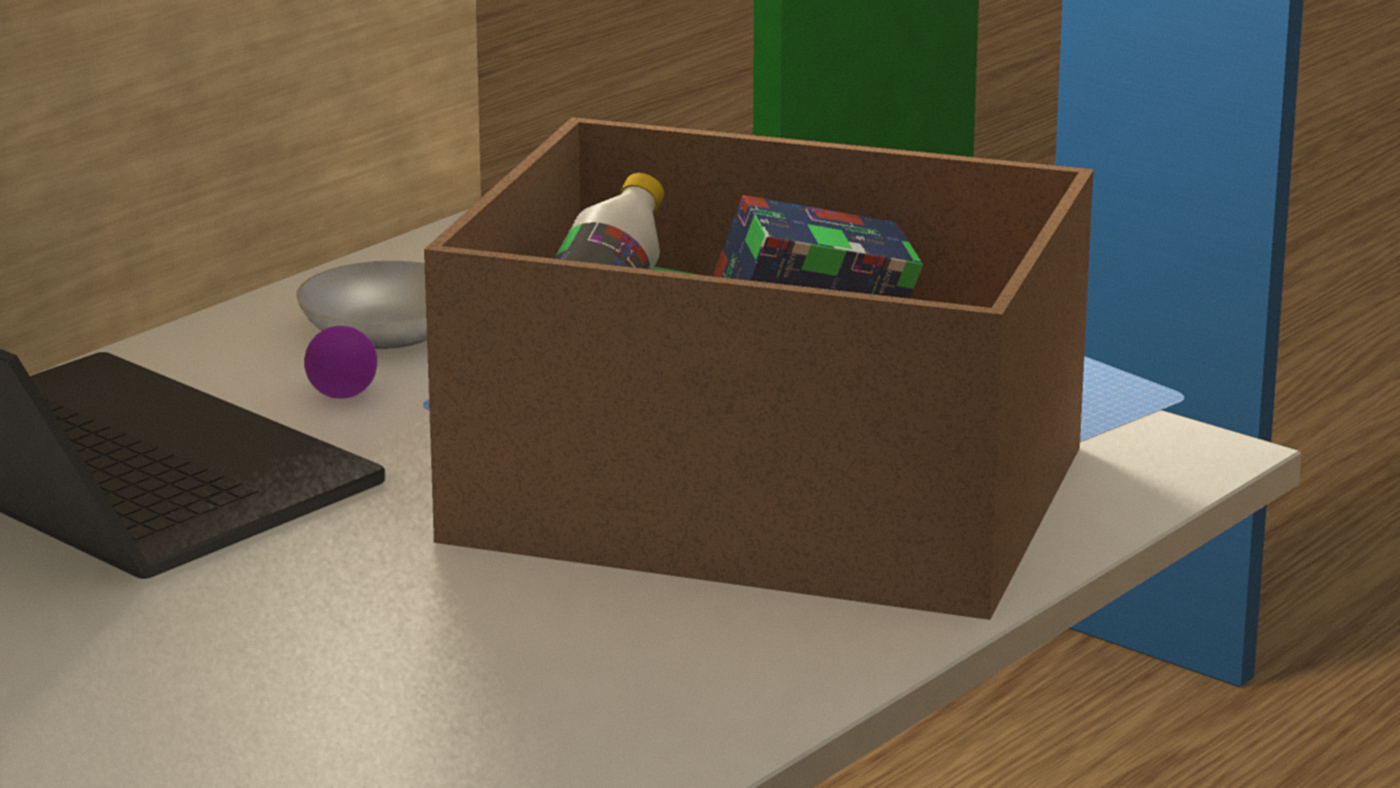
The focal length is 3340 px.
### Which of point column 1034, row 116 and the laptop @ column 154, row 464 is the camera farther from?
point column 1034, row 116

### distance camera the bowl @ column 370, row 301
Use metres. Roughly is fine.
2.8

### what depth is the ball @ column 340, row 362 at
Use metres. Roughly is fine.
2.6

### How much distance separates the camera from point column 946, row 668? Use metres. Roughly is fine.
2.2

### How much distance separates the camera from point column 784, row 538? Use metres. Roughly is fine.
2.3

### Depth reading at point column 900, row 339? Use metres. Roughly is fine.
2.2

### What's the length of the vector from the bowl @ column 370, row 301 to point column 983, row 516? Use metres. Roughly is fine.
0.7

